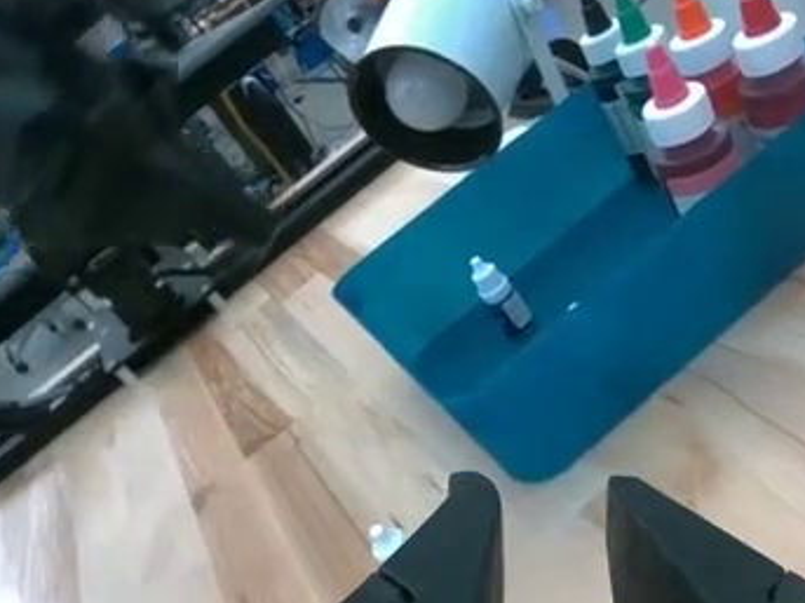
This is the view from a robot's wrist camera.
Suppose the picture is reflected across a vertical line. Would the small bottle seen at [778, 71] then sit to the right or left of the black-tipped bottle seen at [601, 29]?
left
Swinging the camera right or left would put the red nozzle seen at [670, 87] closer to the centre of view. Which is it?
right
To close the gap between the black-tipped bottle seen at [601, 29] and the small bottle seen at [778, 71] by moving only the black-tipped bottle seen at [601, 29], which way should the arm slide it in the image, left or right?
right
Of right or left, which half of the picture contains the red nozzle?
right
